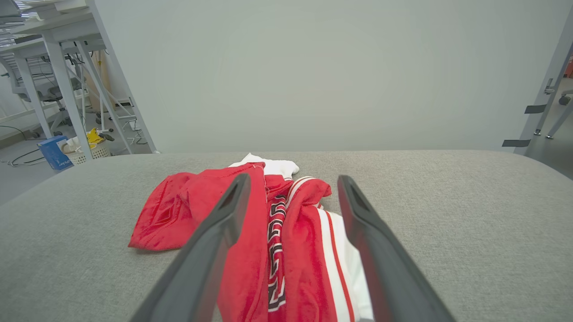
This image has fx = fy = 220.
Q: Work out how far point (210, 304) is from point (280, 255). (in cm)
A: 14.8 cm
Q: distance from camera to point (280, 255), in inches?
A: 8.0 in
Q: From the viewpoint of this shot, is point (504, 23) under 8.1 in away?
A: No
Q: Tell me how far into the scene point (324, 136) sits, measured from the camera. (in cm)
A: 67.0 cm
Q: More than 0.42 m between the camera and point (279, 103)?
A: Yes
